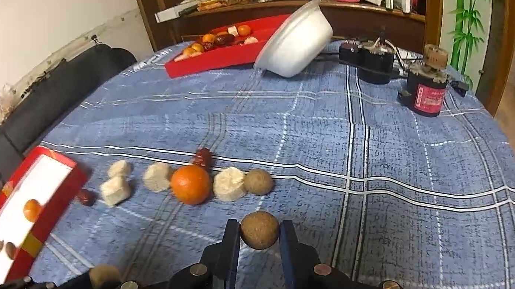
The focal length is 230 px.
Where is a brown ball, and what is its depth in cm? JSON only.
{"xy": [259, 230], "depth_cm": 11.1}
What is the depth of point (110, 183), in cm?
19.6
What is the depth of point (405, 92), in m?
0.24
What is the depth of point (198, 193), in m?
0.18
